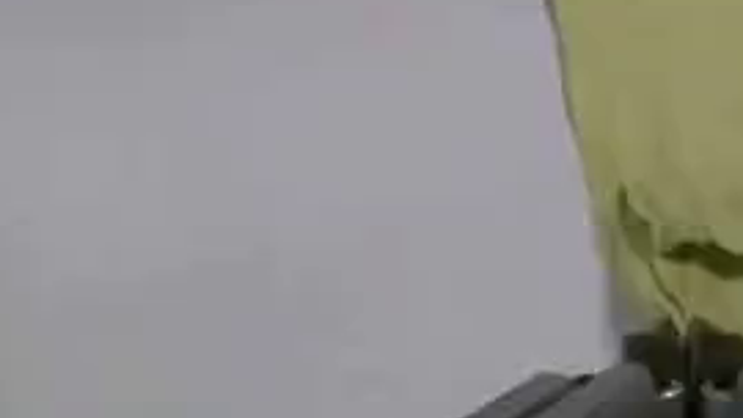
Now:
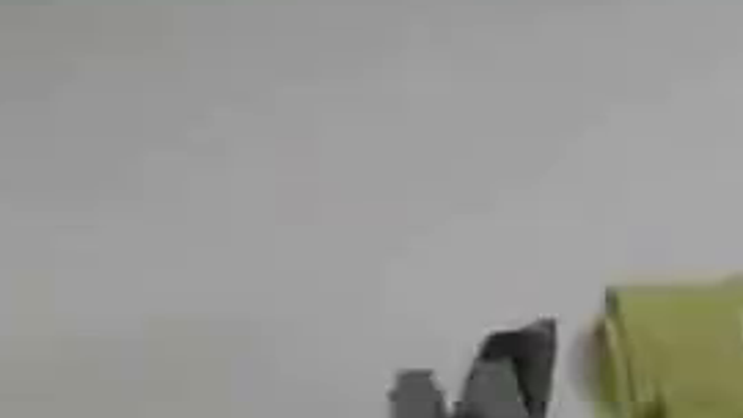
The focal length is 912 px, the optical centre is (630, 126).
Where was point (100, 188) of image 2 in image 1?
[184, 13]
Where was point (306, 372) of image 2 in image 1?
[370, 141]
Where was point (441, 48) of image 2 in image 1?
out of view
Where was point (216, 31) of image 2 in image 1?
out of view
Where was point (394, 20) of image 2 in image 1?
out of view
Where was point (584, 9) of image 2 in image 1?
out of view
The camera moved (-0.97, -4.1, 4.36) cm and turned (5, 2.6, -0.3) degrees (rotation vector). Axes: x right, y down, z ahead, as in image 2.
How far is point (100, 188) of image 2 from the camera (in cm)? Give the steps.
Same point in image 1: (184, 13)
Lens distortion: small
With the camera's turn undone = (184, 13) rotated by (-5, -2.6, 0.3) degrees = (135, 89)
Disparity in y = 89 - 188 = -99 px
Pixels from centre = 89 - 126 = -37 px
Depth = (focal length * move down - pixels from centre * move ahead) / disparity = (912 * (-4.1) - (-37) * 4.36) / (-99) = (-3739.2 - (-161.32)) / (-99) = -3577.88 / (-99) = 36.1 cm
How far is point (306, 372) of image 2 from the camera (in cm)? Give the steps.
Same point in image 1: (370, 141)
Lens distortion: small
With the camera's turn undone = (370, 141) rotated by (-5, -2.6, 0.3) degrees = (323, 220)
Disparity in y = 220 - 372 = -152 px
Pixels from centre = 220 - 126 = 94 px
Depth = (focal length * move down - pixels from centre * move ahead) / disparity = (912 * (-4.1) - 94 * 4.36) / (-152) = (-3739.2 - 409.84) / (-152) = -4149.04 / (-152) = 27.3 cm
